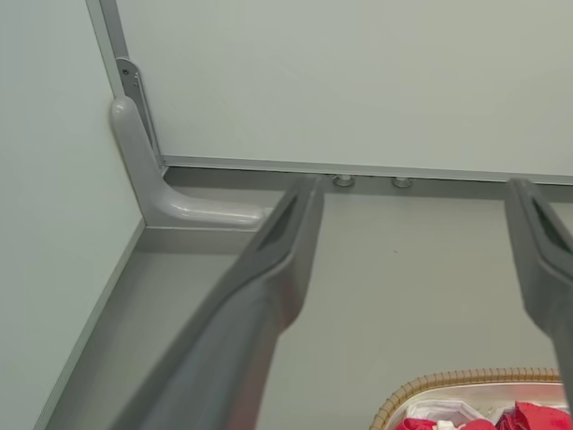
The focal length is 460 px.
depth of the spot at column 565, row 114
Use centimeters. A rough figure will do. Number only. Answer: 61
Which is nearer in depth, the spot at column 64, row 57 or the spot at column 375, row 202? Answer: spot at column 64, row 57
Which is the more faraway one, the spot at column 501, row 126 or the spot at column 81, row 218? Answer: spot at column 501, row 126
Find the depth of the spot at column 93, row 99. Use centimeters. A rough figure will do. Number only. Answer: 51
